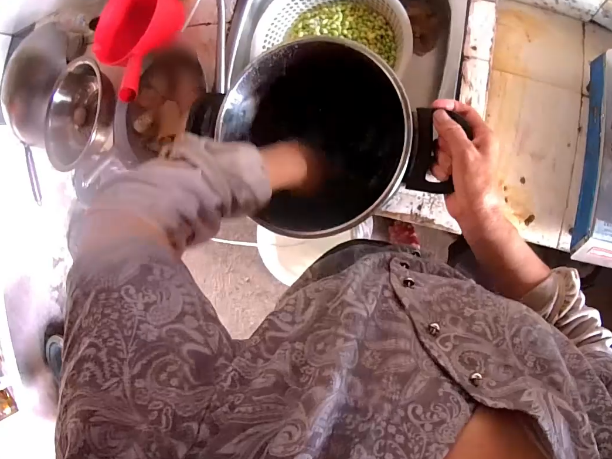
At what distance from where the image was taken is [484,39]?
449mm

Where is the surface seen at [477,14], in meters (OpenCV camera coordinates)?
(0.259, -0.343, 0.448)

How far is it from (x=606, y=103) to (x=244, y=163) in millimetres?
543

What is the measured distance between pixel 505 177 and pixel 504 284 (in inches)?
12.18

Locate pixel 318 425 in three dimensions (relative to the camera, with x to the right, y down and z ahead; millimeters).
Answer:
(4, 88, 146)

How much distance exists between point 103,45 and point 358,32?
52.5 cm

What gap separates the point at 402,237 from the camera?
129.6 cm

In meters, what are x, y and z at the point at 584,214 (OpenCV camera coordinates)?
(0.450, -0.029, 0.460)

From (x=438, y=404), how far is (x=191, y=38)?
2.369 feet

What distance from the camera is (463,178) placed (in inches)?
12.84

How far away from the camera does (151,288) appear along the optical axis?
0.210 meters

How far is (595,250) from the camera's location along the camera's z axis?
455 millimetres

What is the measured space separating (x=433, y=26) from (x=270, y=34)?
0.309 meters

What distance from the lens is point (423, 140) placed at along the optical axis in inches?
14.57

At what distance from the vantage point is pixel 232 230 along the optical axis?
5.038 ft

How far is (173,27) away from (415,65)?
48.0 cm

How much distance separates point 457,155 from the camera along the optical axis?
1.088 ft

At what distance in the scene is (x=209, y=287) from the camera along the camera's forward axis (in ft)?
5.255
